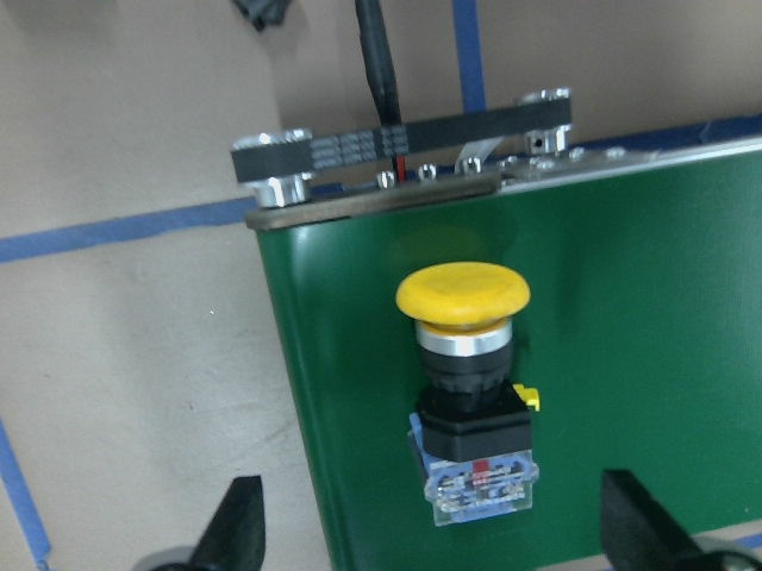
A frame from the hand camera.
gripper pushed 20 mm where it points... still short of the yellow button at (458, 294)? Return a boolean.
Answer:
false
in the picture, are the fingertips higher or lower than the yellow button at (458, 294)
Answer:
lower
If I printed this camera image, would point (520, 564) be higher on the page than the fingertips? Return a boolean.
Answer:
false
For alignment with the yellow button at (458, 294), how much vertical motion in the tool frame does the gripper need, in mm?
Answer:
up 55 mm
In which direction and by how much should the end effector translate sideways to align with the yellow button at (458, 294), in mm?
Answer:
right 9 mm
